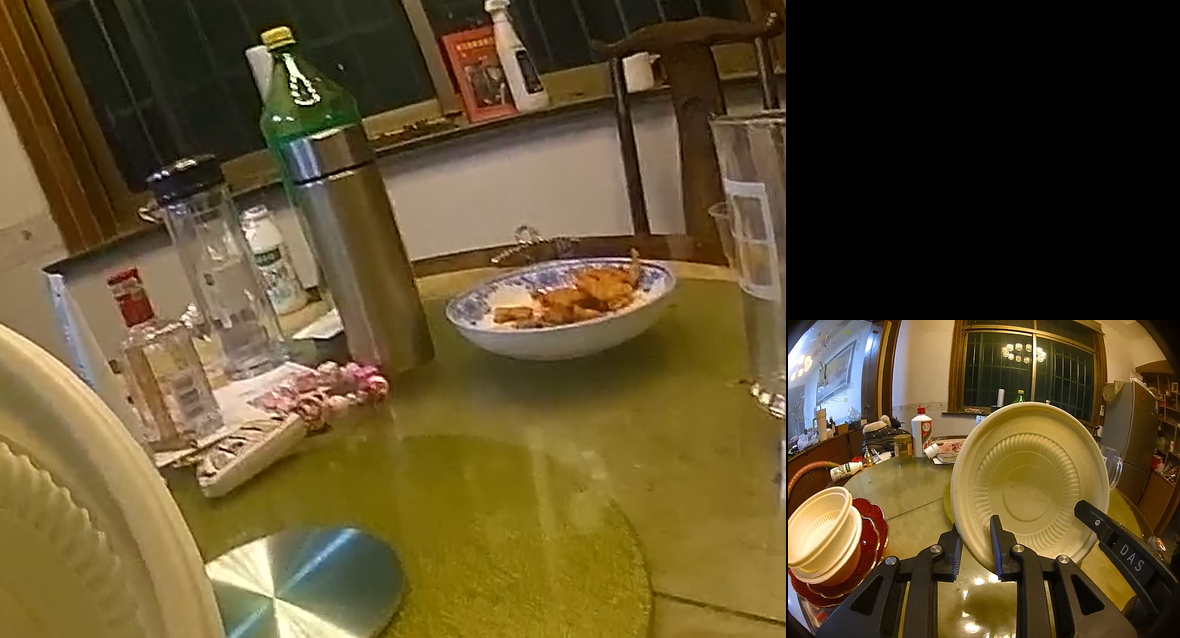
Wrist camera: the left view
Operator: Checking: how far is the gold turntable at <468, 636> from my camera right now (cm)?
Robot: 28.2 centimetres
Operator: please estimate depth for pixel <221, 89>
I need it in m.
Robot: 1.797 metres
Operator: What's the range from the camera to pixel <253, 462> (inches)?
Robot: 18.1 inches
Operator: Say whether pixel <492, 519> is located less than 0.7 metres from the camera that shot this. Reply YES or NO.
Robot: YES
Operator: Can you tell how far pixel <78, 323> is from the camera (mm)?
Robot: 447 millimetres
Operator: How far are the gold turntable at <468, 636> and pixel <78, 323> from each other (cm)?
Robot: 31.0 centimetres
